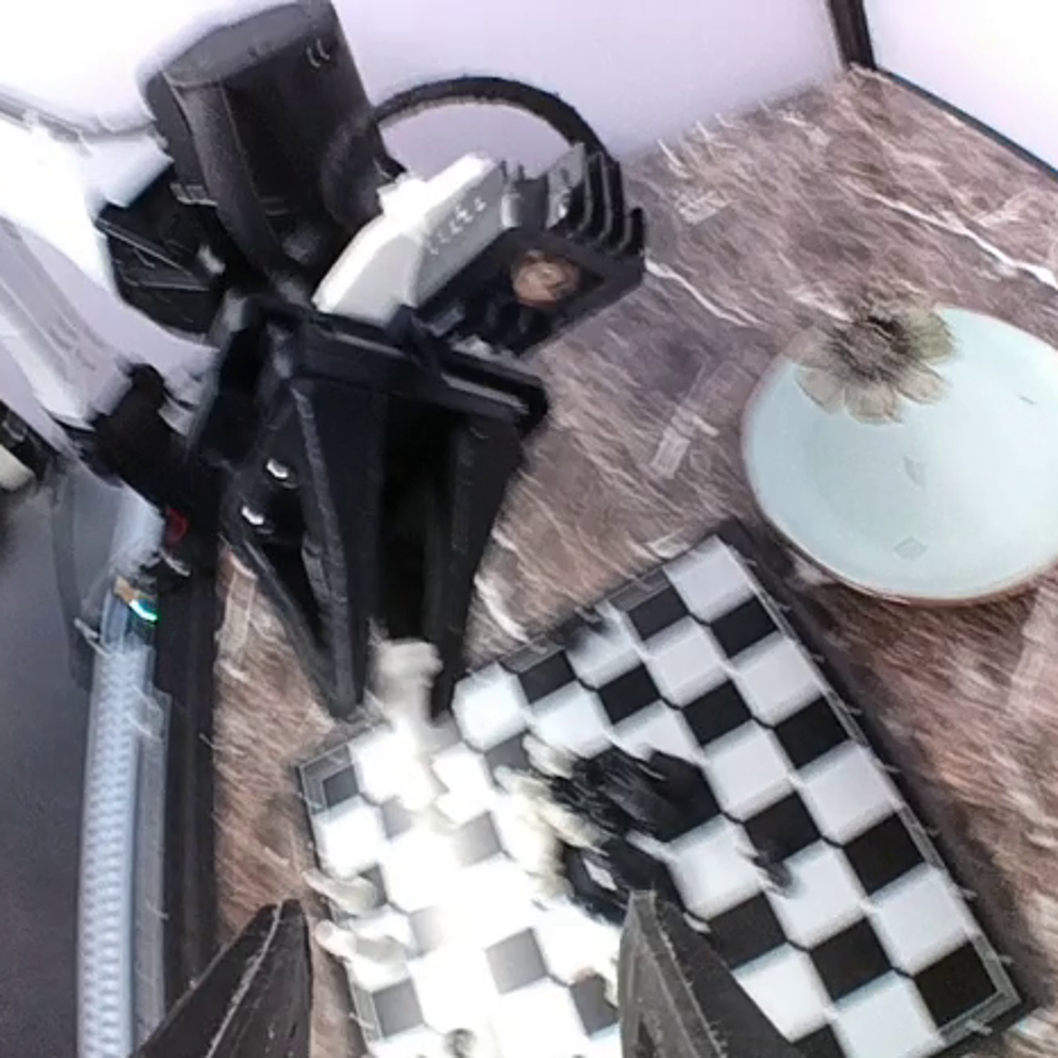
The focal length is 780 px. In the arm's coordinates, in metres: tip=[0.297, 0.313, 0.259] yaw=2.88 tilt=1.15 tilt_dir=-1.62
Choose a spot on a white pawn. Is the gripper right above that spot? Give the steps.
White pawn: at (355, 895)
Going straight down, the gripper lands at: (720, 1004)
Gap right in the image ≈ -0.164 m
Gap up in the image ≈ 0.063 m
Image right, in the arm's axes = (cos(yaw), sin(yaw)) = (cos(2.88), sin(2.88)) = (-0.966, 0.259)
Image up, in the arm's axes = (-sin(yaw), cos(yaw)) = (-0.259, -0.966)
Move = gap right × image right + gap up × image up = -0.164 × (-0.966, 0.259) + 0.063 × (-0.259, -0.966) = (0.142, -0.103) m
New position = tip + move = (0.297, 0.313) + (0.142, -0.103) = (0.439, 0.210) m
Distance to move = √(0.142² + (-0.103)²) = 0.175 m
Lined up (within 0.02 m)? 0.175 ≥ 0.02, so no
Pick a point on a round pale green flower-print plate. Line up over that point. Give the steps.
Round pale green flower-print plate: at (954, 498)
Going straight down, the gripper lands at: (720, 1004)
Gap right in the image ≈ 0.161 m
Gap up in the image ≈ 0.208 m
Image right, in the arm's axes = (cos(yaw), sin(yaw)) = (cos(2.88), sin(2.88)) = (-0.966, 0.259)
Image up, in the arm's axes = (-sin(yaw), cos(yaw)) = (-0.259, -0.966)
Move = gap right × image right + gap up × image up = 0.161 × (-0.966, 0.259) + 0.208 × (-0.259, -0.966) = (-0.209, -0.159) m
New position = tip + move = (0.297, 0.313) + (-0.209, -0.159) = (0.088, 0.154) m
Distance to move = √((-0.209)² + (-0.159)²) = 0.263 m
Lined up before the move (within 0.02 m)? 0.263 ≥ 0.02, so no
